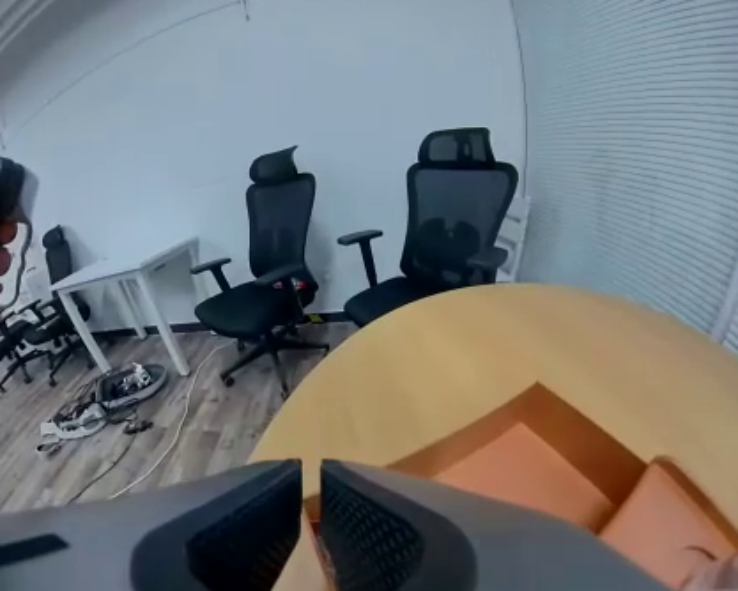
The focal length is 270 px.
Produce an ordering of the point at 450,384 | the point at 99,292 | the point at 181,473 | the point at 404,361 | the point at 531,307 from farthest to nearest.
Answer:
the point at 99,292 → the point at 181,473 → the point at 531,307 → the point at 404,361 → the point at 450,384

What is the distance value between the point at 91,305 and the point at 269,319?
2.052 meters

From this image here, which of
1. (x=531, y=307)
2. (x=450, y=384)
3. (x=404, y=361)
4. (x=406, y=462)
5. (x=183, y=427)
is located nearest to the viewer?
(x=406, y=462)

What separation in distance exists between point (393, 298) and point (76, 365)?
2.520 meters

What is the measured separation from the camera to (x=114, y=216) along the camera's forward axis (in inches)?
53.61

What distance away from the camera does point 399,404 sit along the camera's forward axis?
290mm

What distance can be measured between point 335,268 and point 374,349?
4.536 feet

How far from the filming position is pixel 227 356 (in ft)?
4.987

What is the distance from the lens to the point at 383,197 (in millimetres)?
1573

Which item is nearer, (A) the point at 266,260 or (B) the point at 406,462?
(B) the point at 406,462

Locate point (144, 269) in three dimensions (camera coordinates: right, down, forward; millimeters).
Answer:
(-1098, -163, 1042)

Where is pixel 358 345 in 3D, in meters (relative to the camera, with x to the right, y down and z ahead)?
(-0.015, 0.074, 0.392)

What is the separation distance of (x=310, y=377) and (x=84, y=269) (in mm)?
2142

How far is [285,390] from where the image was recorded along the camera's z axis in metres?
1.246

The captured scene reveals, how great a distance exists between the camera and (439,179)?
1230mm

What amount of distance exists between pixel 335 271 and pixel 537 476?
1.611 metres

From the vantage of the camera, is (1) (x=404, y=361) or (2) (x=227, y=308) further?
(2) (x=227, y=308)

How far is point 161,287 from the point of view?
161.9cm

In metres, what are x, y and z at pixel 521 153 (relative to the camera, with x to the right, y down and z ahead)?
(0.825, -0.760, 1.323)

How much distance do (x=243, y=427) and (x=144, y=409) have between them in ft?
2.146

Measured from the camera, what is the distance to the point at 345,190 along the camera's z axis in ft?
5.038

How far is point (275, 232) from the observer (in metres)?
1.354

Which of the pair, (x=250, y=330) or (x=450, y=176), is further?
(x=450, y=176)
